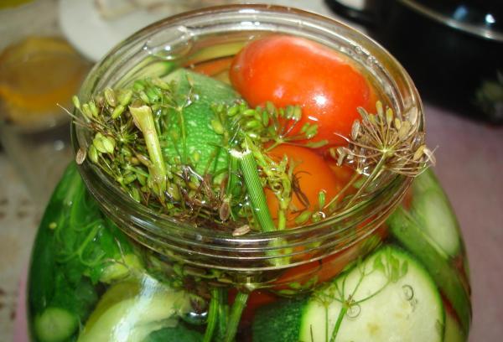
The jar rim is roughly 84mm across.
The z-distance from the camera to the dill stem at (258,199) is 234mm.
